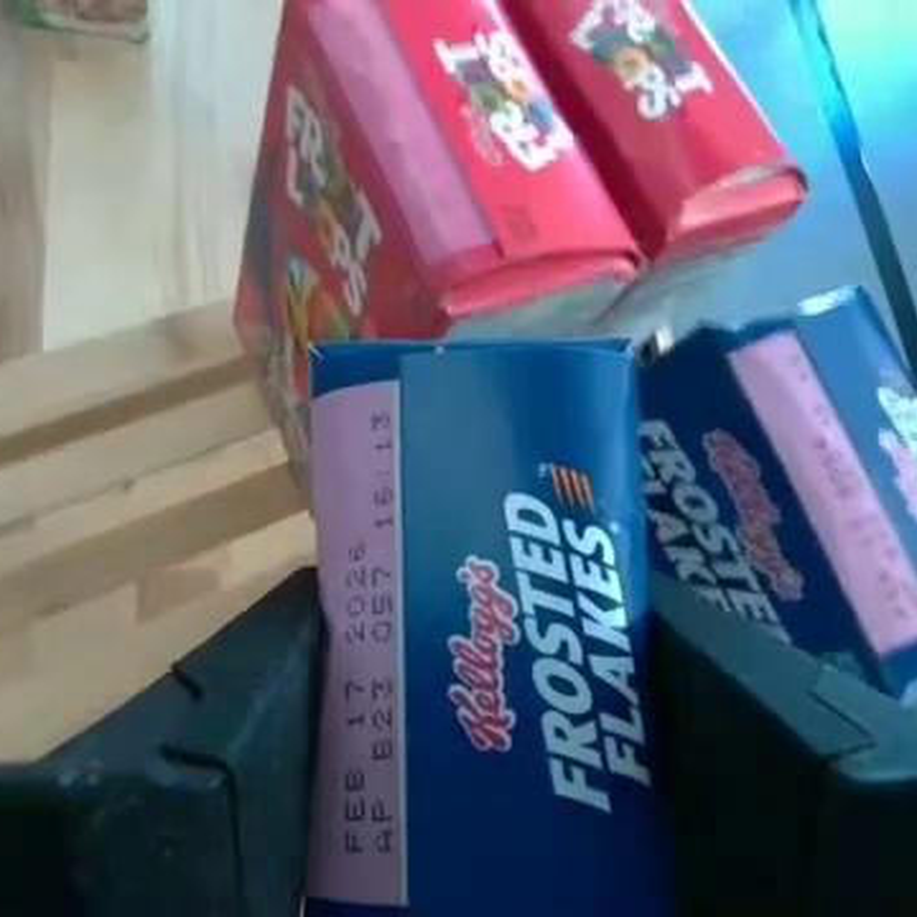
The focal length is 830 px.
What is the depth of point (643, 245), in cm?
15.5
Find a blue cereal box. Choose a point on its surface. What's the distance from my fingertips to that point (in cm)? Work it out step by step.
Where the fingertips would meet: pixel (486, 600), depth ≈ 10.9 cm
Blue cereal box: pixel (487, 806), depth ≈ 8.0 cm
Forward = object depth - fingertip depth = 8.0 - 10.9 = -2.9 cm
Right of the fingertips ≈ -0.3 cm
Down from the fingertips ≈ 1.5 cm
Total distance = sqrt(forward^2 + right^2 + down^2) = sqrt((-2.9)^2 + (-0.3)^2 + 1.5^2) = 3.3 cm
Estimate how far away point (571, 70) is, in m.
0.157
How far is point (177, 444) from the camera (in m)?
0.242
